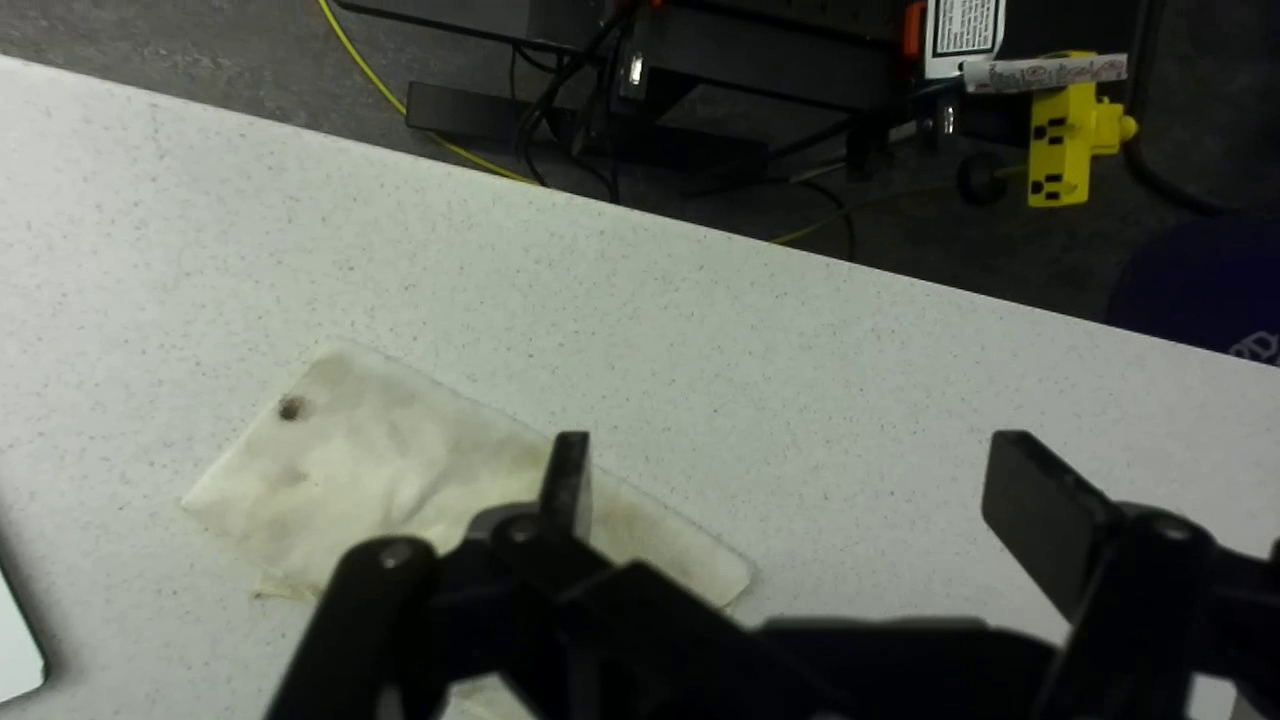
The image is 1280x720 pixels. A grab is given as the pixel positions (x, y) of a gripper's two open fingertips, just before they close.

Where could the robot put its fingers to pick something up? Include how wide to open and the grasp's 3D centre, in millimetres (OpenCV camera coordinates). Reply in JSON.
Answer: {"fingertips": [[1076, 100], [1080, 41]], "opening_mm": 39, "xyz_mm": [295, -197, 498]}

